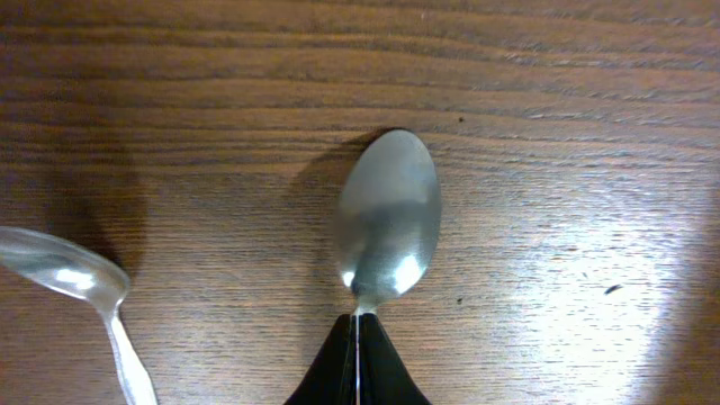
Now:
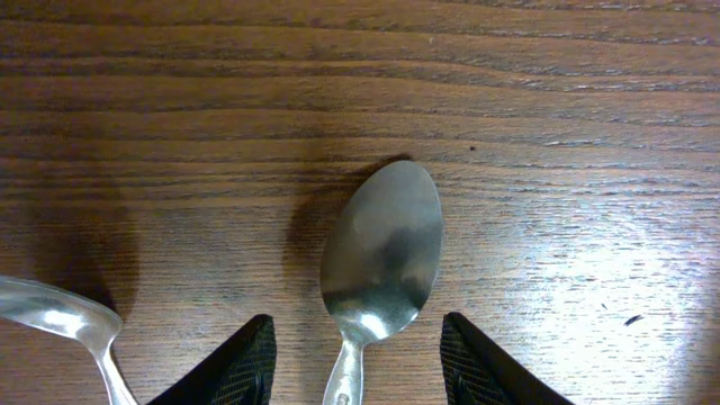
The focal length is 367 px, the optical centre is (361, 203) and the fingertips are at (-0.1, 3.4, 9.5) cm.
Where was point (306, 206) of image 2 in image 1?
[305, 173]
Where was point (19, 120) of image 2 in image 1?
[37, 87]
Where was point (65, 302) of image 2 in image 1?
[78, 260]
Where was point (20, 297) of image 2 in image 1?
[36, 253]
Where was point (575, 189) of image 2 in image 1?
[557, 161]
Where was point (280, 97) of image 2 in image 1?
[282, 68]
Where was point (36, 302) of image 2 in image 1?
[51, 259]
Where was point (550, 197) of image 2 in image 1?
[534, 168]
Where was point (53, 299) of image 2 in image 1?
[67, 258]
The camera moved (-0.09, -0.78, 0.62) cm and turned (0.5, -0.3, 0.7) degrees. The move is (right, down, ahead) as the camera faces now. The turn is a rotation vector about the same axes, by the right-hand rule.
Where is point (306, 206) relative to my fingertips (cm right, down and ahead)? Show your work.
Match in image 1: (305, 173)
Lens distortion: small
With the camera's turn undone = (305, 173) rotated by (-0.5, 0.3, -0.7) degrees = (307, 177)
Disparity in y = 177 - 206 = -29 px
Pixels from centre = 177 - 203 = -26 px
Depth = (focal length × move down - pixels from centre × move ahead) / disparity = (367 × (-0.78) - (-26) × 0.62) / (-29) = (-286.26 - (-16.12)) / (-29) = -270.14 / (-29) = 9.3 cm
Right of the camera = (x - centre x) × depth / focal length = (306 - 361) × 9.3 / 367 = -1.4 cm
Down from the camera = (y - centre y) × depth / focal length = (206 - 203) × 9.3 / 367 = 0.1 cm
Offset = (right, down, depth) - fingertips = (-1.4, 0.1, 9.3) - (-0.1, 3.4, 9.5) = (-1.3, -3.3, -0.2) cm
Between the fingers? no
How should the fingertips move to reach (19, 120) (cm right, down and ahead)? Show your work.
Match in image 1: (37, 87)
Lens distortion: small
With the camera's turn undone = (37, 87) rotated by (-0.5, 0.3, -0.7) degrees = (40, 95)
Disparity in y = 95 - 120 = -25 px
Pixels from centre = 95 - 203 = -108 px
Depth = (focal length × move down - pixels from centre × move ahead) / disparity = (367 × (-0.78) - (-108) × 0.62) / (-25) = (-286.26 - (-66.96)) / (-25) = -219.3 / (-25) = 8.8 cm
Right of the camera = (x - centre x) × depth / focal length = (19 - 361) × 8.8 / 367 = -8.2 cm
Down from the camera = (y - centre y) × depth / focal length = (120 - 203) × 8.8 / 367 = -2.0 cm
Offset = (right, down, depth) - fingertips = (-8.2, -2.0, 8.8) - (-0.1, 3.4, 9.5) = (-8.1, -5.4, -0.7) cm
Between the fingers? no
